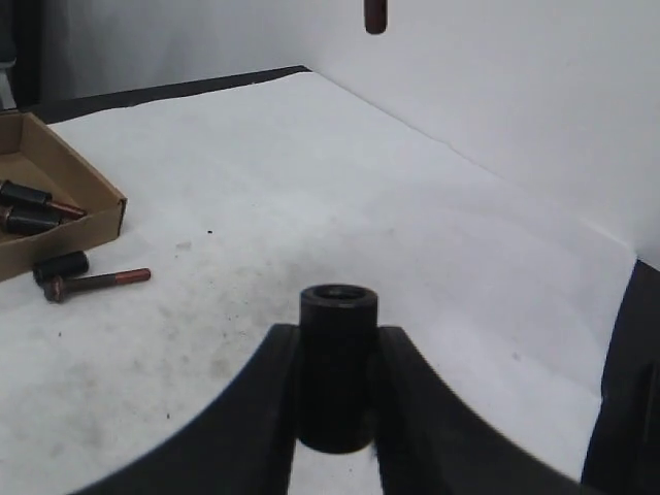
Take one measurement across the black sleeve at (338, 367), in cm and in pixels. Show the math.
Physical size: about 3.7 cm
Opposite edges: (338, 284), (338, 453)
Size in pixels = 453 - 284 = 169 px
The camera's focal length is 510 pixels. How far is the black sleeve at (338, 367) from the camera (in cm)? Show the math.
Depth = focal length * physical size / size in pixels = 510 * 3.7 / 169 = 11.2 cm
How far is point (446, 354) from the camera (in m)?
0.44
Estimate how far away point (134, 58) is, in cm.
118.2
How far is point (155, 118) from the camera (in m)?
0.62
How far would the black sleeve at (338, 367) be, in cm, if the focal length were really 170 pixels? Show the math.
Depth = focal length * physical size / size in pixels = 170 * 3.7 / 169 = 3.7 cm
